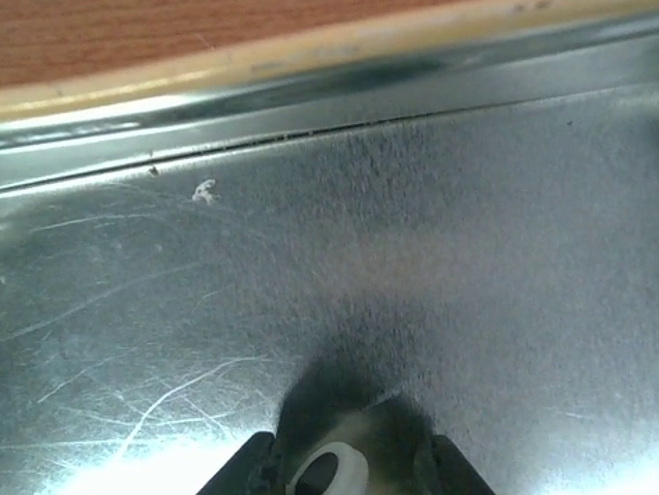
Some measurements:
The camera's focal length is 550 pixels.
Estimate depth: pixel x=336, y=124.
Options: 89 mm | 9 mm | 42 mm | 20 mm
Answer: 89 mm
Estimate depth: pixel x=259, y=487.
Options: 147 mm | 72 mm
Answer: 72 mm
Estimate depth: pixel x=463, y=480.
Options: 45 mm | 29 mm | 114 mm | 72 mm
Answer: 72 mm
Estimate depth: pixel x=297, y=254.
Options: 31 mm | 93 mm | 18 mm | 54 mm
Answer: 93 mm
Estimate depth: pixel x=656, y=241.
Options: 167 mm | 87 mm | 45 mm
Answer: 87 mm
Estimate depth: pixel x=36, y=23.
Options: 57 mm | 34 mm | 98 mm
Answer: 98 mm
